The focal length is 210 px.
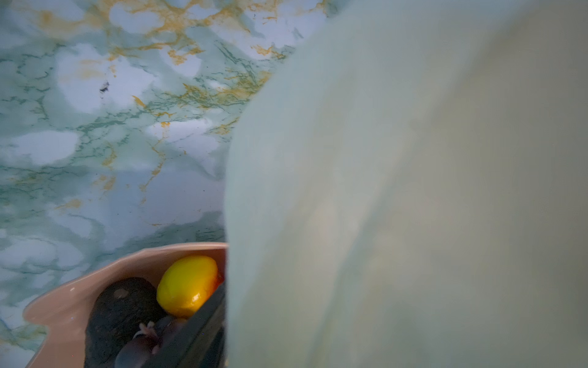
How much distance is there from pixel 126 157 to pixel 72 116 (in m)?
0.04

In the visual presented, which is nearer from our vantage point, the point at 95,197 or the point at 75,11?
the point at 75,11

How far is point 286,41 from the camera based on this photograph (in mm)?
166

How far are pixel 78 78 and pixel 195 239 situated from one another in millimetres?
146

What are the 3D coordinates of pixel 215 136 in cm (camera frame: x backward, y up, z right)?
(-17.7, 2.8, -7.9)

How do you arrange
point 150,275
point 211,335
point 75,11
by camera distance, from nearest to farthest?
point 211,335, point 75,11, point 150,275

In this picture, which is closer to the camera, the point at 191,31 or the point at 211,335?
the point at 211,335

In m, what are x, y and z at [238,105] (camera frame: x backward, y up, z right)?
(-0.173, 0.052, -0.057)

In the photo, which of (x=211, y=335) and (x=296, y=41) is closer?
(x=211, y=335)

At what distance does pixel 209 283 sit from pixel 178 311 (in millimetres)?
26

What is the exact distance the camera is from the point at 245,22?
156 mm

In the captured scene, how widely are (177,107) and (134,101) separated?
2.9cm

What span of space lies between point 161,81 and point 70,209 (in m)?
0.13

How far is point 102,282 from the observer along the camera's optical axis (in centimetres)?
14.6

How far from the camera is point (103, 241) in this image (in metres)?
0.19

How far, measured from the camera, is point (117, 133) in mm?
161

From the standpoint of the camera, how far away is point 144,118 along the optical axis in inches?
6.38

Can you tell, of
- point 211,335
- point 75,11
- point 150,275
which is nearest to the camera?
point 211,335

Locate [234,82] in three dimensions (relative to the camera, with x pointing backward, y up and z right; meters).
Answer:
(-0.167, 0.067, -0.059)

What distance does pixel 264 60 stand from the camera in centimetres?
16.7

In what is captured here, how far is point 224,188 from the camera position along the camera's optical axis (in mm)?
194

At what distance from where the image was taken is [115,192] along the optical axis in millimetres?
175

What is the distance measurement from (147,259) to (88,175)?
0.08 m
